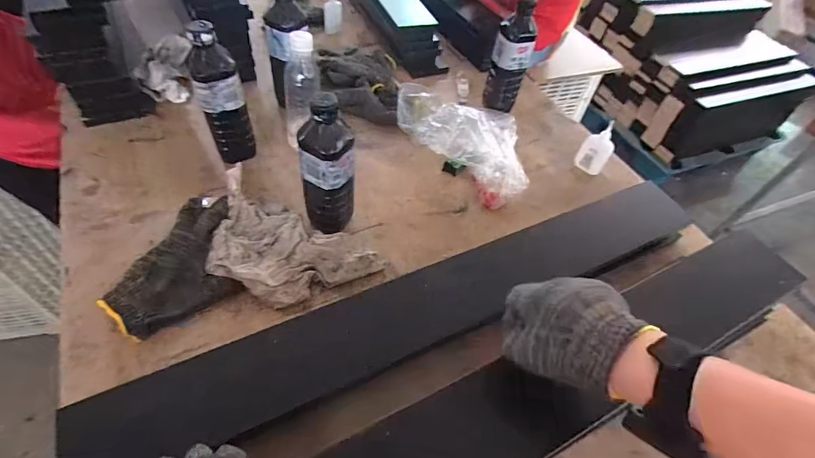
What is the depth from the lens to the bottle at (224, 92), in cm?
58.3
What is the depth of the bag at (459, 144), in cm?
71.2
